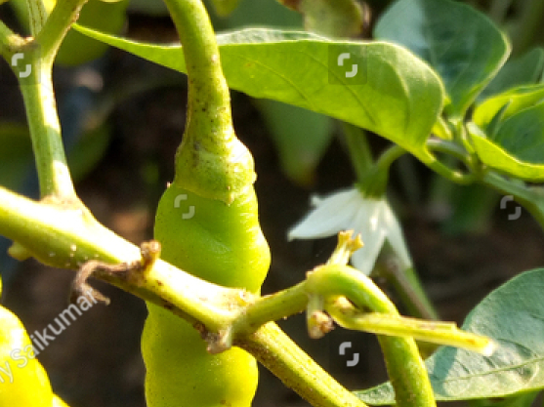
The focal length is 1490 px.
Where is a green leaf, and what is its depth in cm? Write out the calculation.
Location: (325, 79)
Edge pixels: (101, 35), (441, 104)
Size in the image = √((441 - 101)² + (104 - 35)²) = 347 px
Physical size ≈ 4.3 cm
Depth = focal length · physical size / size in the image = 1490 · 4.3 / 347 = 18.5 cm
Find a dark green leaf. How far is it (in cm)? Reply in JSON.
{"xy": [530, 337], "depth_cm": 18.6}
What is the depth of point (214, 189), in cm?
18.2
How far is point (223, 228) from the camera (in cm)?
18.3
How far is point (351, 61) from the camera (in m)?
0.18
